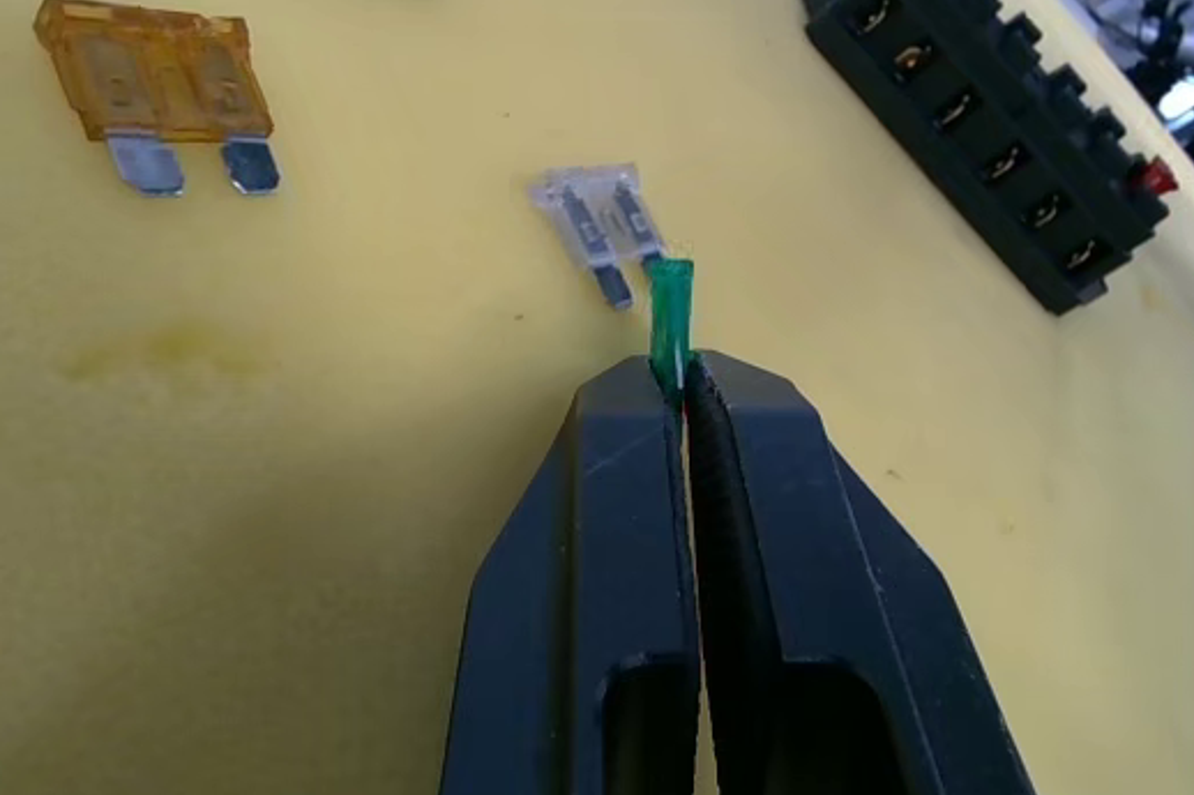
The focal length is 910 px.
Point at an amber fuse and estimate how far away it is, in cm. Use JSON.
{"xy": [157, 81], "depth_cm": 9.4}
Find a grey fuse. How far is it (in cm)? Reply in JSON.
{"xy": [602, 222], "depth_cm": 12.5}
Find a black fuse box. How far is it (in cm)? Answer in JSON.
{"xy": [985, 104], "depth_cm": 21.2}
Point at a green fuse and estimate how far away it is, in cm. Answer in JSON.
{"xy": [671, 316], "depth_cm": 10.5}
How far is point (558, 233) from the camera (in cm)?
12.3
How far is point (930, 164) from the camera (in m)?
0.22
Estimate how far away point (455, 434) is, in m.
0.10
